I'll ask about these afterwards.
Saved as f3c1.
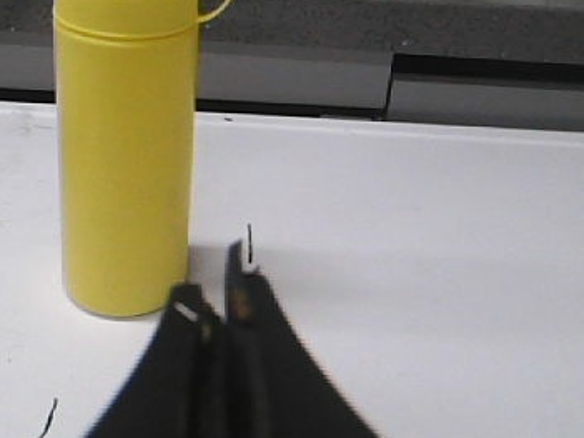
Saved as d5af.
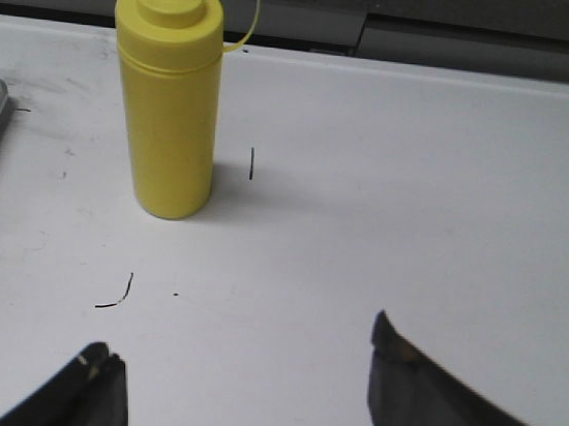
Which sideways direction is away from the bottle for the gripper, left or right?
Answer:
right
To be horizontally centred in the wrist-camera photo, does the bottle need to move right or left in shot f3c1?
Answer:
right
